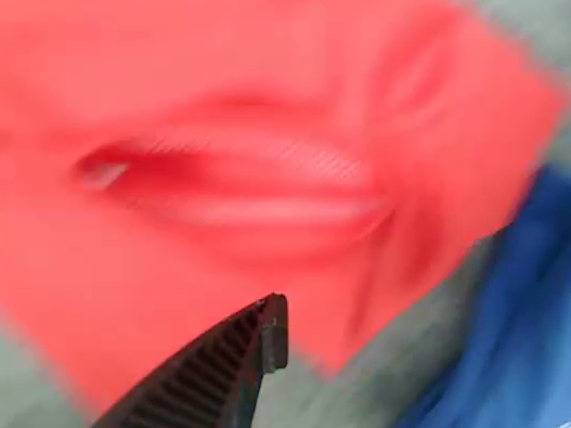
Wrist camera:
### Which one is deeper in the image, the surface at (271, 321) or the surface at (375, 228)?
surface at (375, 228)

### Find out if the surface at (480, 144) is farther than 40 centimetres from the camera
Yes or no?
No.

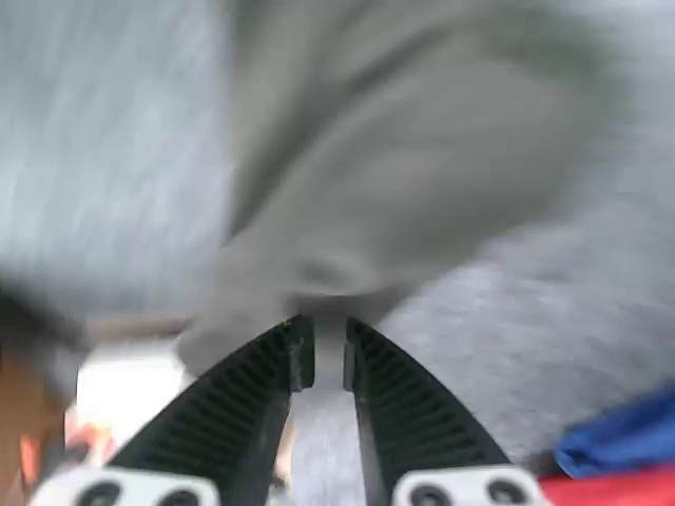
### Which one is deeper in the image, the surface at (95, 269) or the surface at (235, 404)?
surface at (95, 269)

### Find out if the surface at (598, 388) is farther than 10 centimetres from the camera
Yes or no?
Yes.

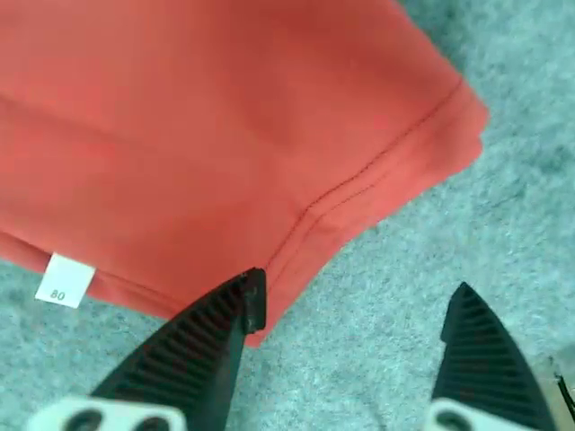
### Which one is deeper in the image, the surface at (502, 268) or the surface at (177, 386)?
surface at (502, 268)

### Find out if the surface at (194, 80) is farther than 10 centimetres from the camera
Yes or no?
Yes.

